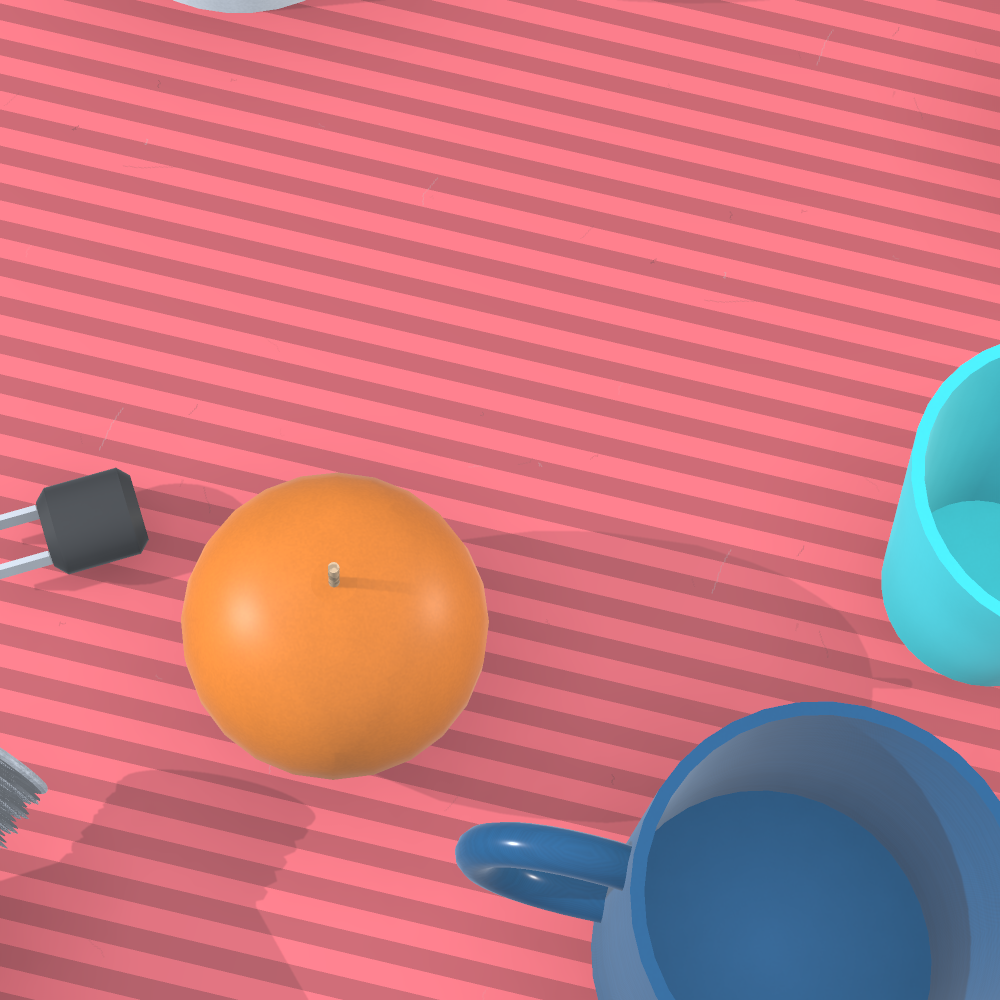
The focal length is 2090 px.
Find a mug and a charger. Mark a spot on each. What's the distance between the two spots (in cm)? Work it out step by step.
Mug: pixel (781, 868), depth ≈ 51.4 cm
Charger: pixel (82, 524), depth ≈ 51.8 cm
Offset in the image plane ≈ 19.2 cm
Depth offset = 51.8 − 51.4 = 0.4 cm
Distance = √(offset in the image plane² + depth offset²) = √(19.2² + 0.4²) = 19.2 cm
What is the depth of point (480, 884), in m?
0.479
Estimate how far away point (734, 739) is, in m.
0.451
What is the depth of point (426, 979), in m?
0.503
